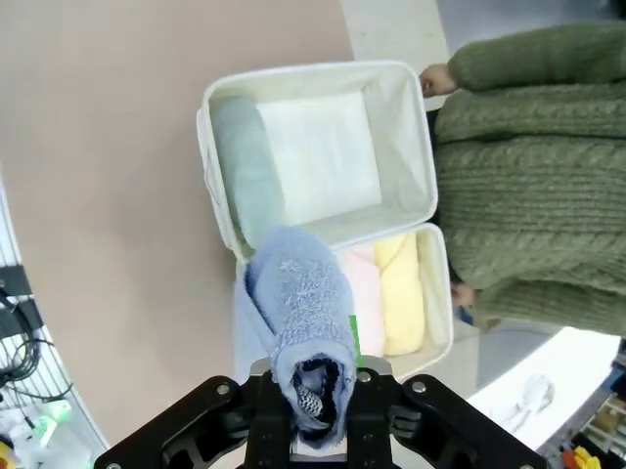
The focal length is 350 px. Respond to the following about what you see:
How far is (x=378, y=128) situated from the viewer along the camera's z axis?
53.0 centimetres

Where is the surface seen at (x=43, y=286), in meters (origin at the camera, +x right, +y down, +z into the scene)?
(-0.412, 0.065, 0.428)

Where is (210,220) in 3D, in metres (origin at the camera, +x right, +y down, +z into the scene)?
(-0.150, -0.034, 0.503)

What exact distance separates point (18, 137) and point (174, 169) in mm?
265

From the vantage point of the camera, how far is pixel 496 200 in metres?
0.452

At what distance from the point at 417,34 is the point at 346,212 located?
1.414 meters

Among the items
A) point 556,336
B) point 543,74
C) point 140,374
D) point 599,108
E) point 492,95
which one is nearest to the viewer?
point 599,108

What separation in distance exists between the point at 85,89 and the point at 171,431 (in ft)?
1.691

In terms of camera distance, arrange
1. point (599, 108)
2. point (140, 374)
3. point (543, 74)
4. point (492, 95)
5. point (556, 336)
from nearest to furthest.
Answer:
point (599, 108) < point (543, 74) < point (492, 95) < point (140, 374) < point (556, 336)

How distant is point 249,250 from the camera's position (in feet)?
1.309

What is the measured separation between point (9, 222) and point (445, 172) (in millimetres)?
793

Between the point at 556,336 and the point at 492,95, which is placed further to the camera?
the point at 556,336

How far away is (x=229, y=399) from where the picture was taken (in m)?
0.096

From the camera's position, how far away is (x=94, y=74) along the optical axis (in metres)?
0.405

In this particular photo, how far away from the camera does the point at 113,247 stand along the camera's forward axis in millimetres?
461

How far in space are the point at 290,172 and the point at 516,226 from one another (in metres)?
0.336

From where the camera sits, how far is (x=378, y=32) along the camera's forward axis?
4.660ft

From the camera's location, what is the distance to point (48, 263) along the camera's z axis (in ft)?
1.401

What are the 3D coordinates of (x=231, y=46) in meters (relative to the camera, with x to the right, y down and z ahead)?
(-0.123, -0.295, 0.465)

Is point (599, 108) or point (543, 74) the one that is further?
point (543, 74)

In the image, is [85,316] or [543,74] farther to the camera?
[85,316]

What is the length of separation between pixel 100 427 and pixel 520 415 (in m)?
1.053

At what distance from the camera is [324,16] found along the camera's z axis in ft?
1.640
